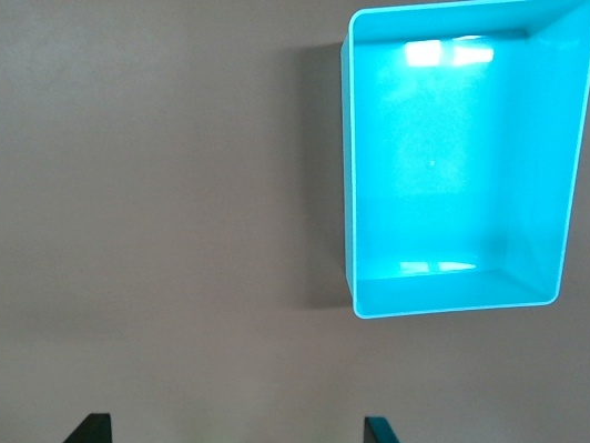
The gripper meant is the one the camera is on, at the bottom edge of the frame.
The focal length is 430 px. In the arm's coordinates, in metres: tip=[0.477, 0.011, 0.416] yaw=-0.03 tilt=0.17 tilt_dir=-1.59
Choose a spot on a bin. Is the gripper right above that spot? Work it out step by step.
Bin: at (347, 179)
Going straight down, the gripper lands at: (257, 222)
Offset right in the image ≈ 0.107 m
Offset up in the image ≈ 0.059 m
Image right, in the arm's axes = (cos(yaw), sin(yaw)) = (cos(-0.03), sin(-0.03)) = (1.000, -0.030)
Image up, in the arm's axes = (-sin(yaw), cos(yaw)) = (0.030, 1.000)
Move = offset right × image right + offset up × image up = 0.107 × (1.000, -0.030) + 0.059 × (0.030, 1.000) = (0.109, 0.056) m
Goal = tip + move = (0.477, 0.011) + (0.109, 0.056) = (0.586, 0.067) m
Distance to move = √(0.109² + 0.056²) = 0.123 m
Lined up (within 0.02 m)? 0.123 ≥ 0.02, so no
